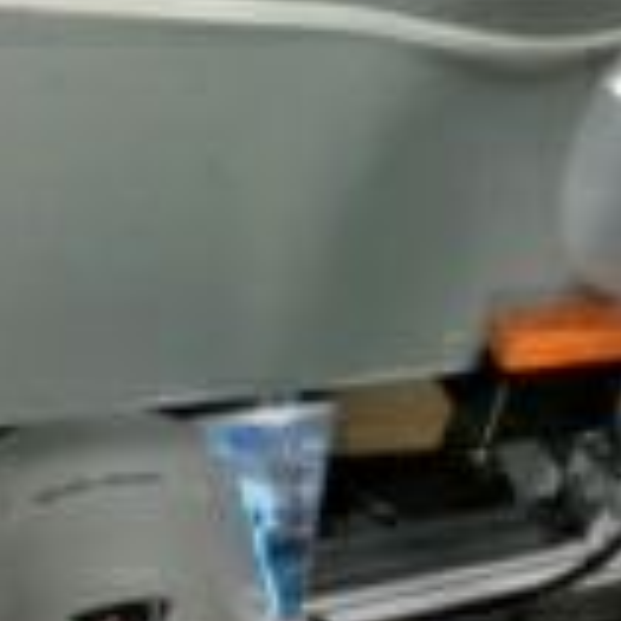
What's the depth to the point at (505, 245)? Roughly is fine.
303 millimetres.
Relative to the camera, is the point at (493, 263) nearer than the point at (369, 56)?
No.
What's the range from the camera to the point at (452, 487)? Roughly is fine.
1443 millimetres.
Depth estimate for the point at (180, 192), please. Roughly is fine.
256 millimetres.
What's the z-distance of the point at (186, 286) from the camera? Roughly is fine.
274 millimetres.
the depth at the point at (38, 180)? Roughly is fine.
242 millimetres.
